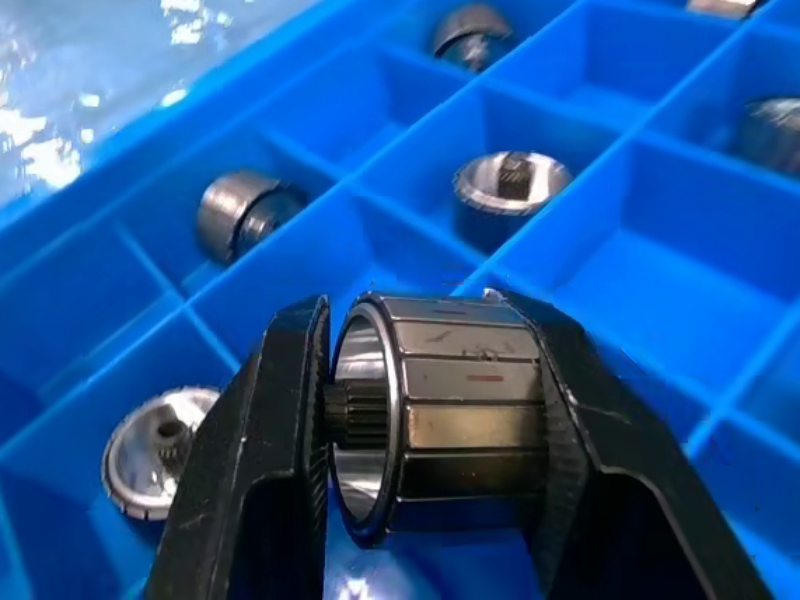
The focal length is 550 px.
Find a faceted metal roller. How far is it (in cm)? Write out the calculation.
Location: (147, 449)
Edge pixels: (124, 510), (175, 390)
Size in pixels = √((175 − 124)² + (510 − 390)²) = 130 px
Physical size ≈ 2.8 cm
Depth = focal length × physical size / size in pixels = 550 × 2.8 / 130 = 11.8 cm
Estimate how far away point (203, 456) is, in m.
0.064
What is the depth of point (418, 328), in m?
0.078
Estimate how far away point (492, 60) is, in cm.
19.3
